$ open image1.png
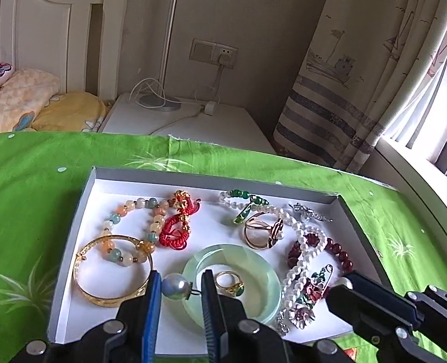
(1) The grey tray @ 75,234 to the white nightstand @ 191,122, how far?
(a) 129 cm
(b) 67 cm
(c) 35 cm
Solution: (b) 67 cm
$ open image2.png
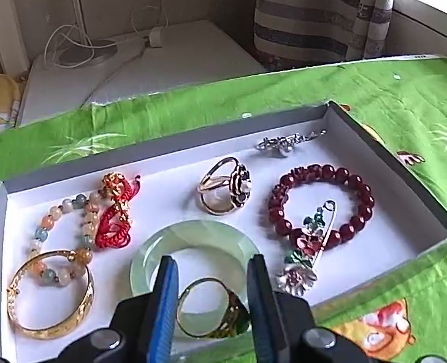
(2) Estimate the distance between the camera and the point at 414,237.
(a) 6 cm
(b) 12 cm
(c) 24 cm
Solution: (c) 24 cm
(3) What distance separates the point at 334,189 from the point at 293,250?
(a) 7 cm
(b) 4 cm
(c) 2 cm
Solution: (a) 7 cm
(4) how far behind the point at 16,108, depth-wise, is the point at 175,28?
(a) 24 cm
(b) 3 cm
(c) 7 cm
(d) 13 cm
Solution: (a) 24 cm
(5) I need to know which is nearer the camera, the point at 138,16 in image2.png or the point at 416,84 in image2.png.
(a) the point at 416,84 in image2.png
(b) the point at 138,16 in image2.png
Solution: (a) the point at 416,84 in image2.png
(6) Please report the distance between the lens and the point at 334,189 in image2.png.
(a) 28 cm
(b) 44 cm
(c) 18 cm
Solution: (a) 28 cm
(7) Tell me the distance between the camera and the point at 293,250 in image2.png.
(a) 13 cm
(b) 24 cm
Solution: (b) 24 cm
